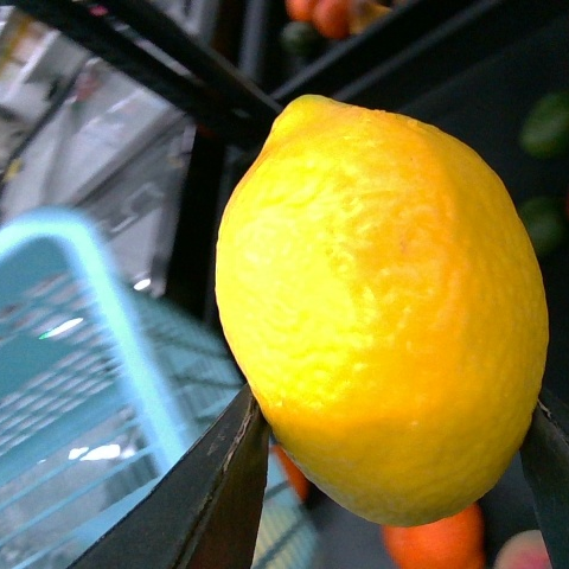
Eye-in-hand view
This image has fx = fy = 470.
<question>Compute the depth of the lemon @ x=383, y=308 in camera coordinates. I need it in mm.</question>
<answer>68 mm</answer>
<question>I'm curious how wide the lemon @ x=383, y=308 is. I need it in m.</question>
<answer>0.056 m</answer>
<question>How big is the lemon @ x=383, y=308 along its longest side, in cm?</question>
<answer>8.2 cm</answer>
